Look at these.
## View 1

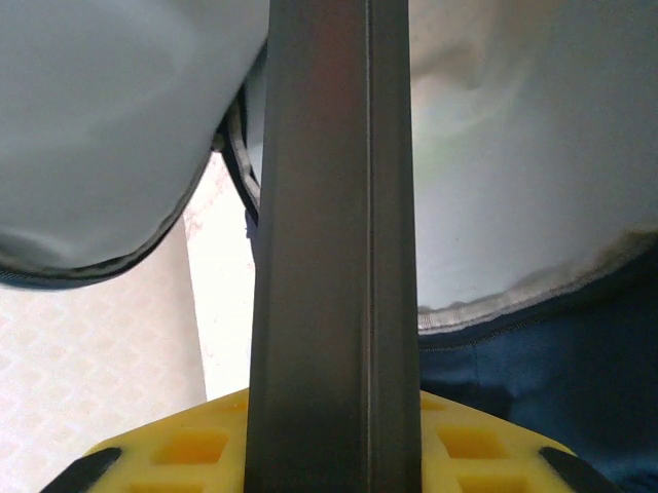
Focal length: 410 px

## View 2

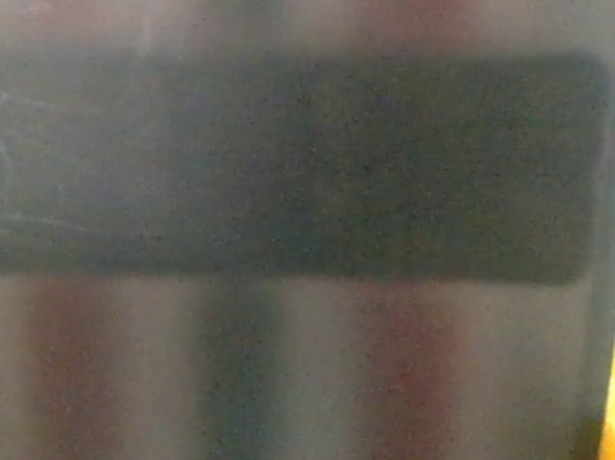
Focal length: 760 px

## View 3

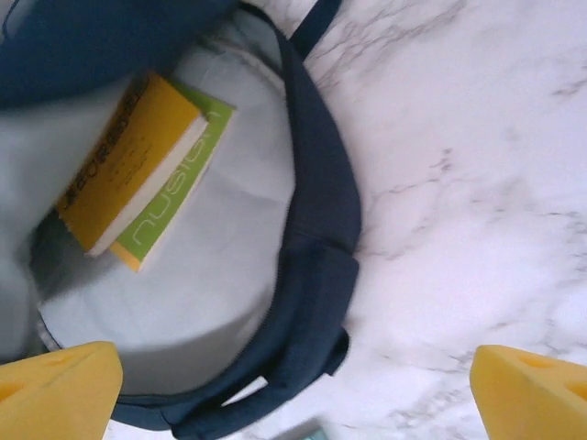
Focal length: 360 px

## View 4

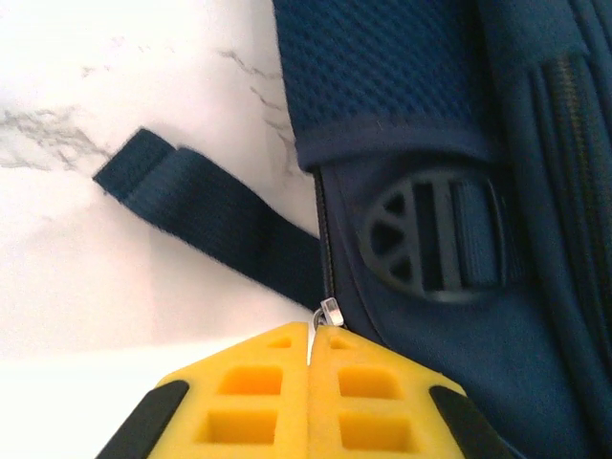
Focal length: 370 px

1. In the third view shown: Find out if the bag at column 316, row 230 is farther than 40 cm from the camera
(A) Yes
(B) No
(B) No
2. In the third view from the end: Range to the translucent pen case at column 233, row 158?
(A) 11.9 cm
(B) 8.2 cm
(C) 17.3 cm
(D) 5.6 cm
(D) 5.6 cm
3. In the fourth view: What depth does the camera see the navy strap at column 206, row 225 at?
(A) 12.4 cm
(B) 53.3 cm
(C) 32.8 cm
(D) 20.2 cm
(A) 12.4 cm
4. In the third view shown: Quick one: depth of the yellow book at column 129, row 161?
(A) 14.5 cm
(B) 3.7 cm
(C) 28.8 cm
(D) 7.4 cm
(C) 28.8 cm
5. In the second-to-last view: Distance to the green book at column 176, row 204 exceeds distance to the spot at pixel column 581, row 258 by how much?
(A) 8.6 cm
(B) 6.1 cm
(A) 8.6 cm
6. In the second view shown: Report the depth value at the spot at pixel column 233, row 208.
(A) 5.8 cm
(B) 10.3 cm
(A) 5.8 cm
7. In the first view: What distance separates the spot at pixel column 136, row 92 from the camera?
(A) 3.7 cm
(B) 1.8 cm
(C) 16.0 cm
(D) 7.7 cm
(C) 16.0 cm
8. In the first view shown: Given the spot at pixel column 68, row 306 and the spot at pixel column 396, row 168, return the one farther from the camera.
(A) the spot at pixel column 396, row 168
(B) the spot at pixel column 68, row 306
(B) the spot at pixel column 68, row 306
